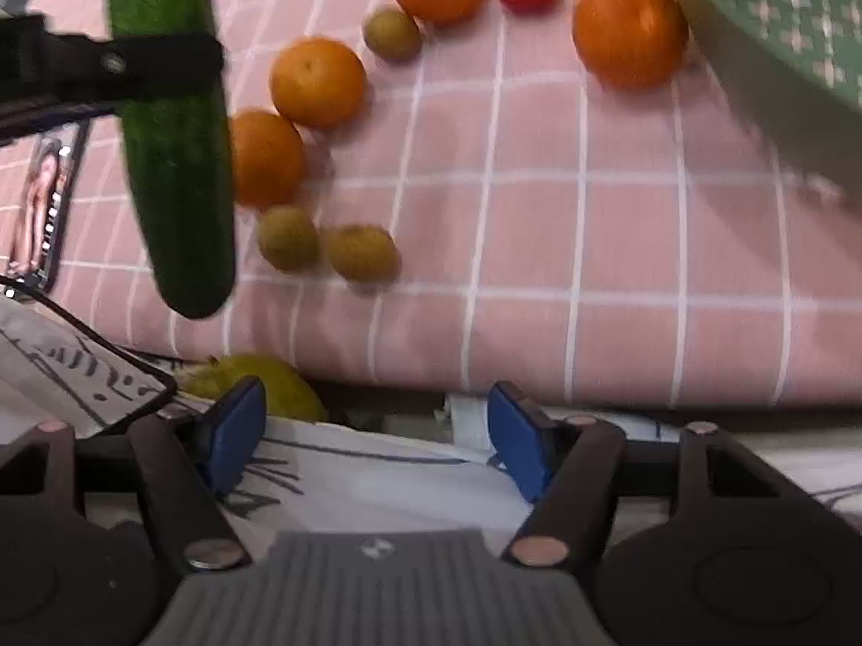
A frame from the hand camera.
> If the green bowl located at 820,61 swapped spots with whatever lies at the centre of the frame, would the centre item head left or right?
Right.
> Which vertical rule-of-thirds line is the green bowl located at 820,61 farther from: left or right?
Left.
